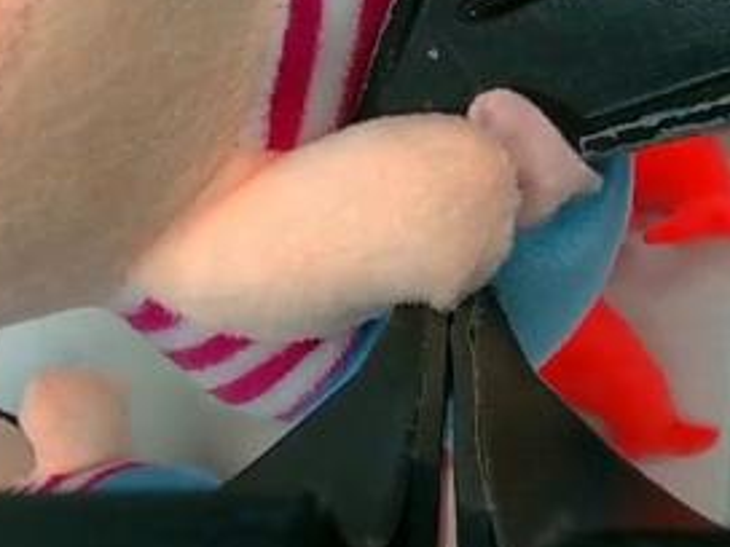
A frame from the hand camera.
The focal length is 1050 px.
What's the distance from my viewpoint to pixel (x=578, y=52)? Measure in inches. 5.2 inches
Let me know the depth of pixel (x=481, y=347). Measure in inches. 4.6 inches
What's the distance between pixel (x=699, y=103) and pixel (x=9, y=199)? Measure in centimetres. 8.5 centimetres
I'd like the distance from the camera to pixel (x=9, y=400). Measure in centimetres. 41.5 centimetres
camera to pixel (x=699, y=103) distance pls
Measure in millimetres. 122 millimetres
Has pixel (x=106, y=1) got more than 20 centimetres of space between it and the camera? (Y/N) N
